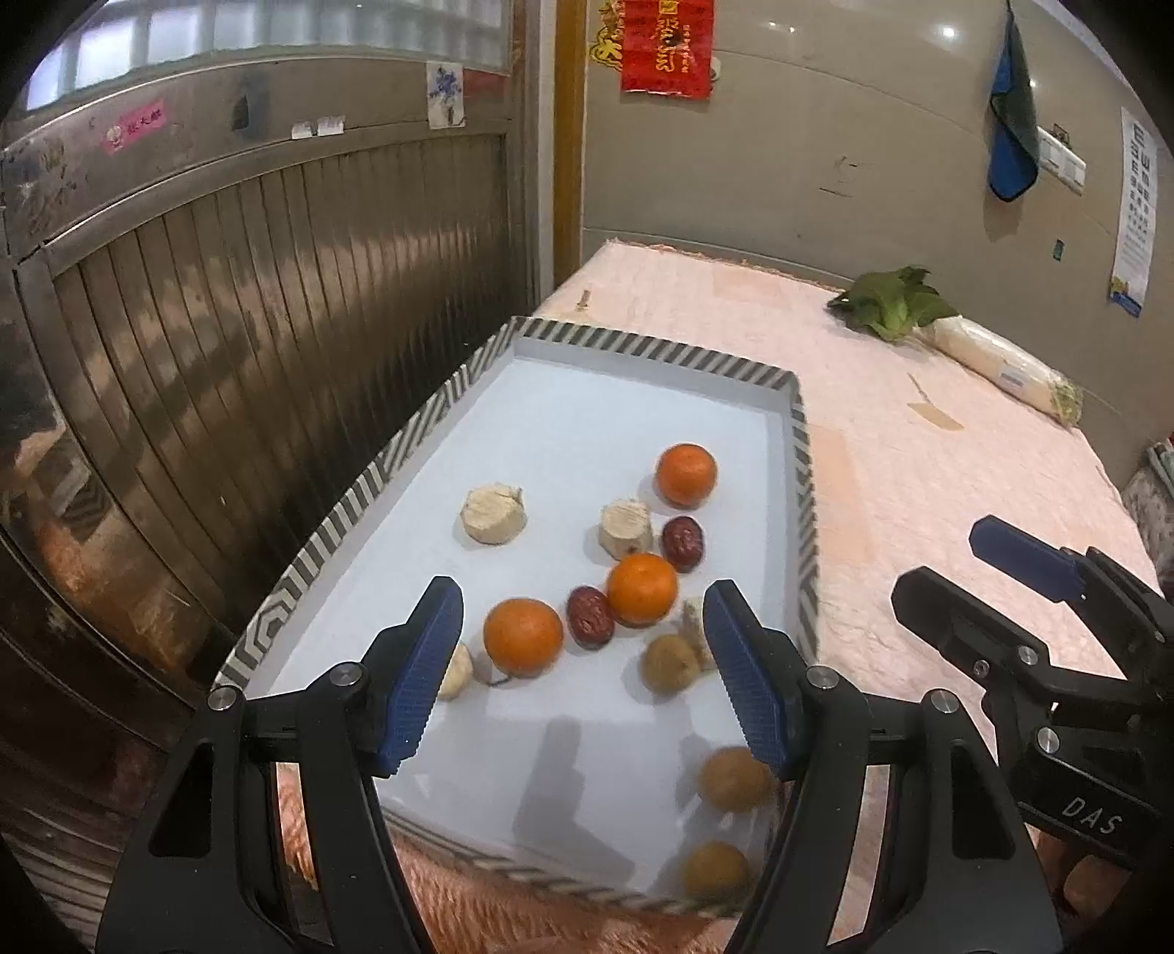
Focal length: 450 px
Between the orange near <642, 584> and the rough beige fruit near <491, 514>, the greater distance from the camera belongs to the rough beige fruit.
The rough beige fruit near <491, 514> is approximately three centimetres in width.
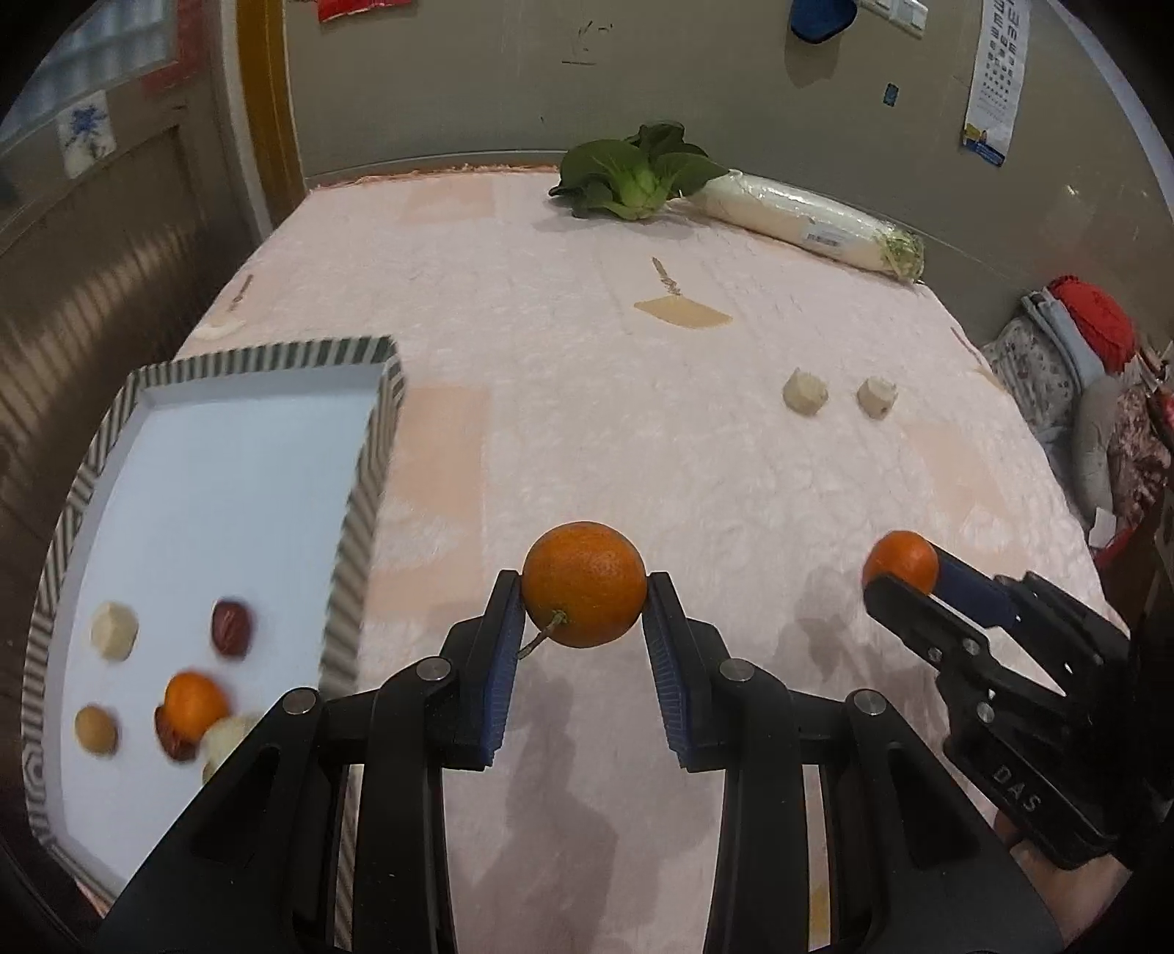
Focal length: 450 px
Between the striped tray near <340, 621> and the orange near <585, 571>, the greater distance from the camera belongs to the striped tray.
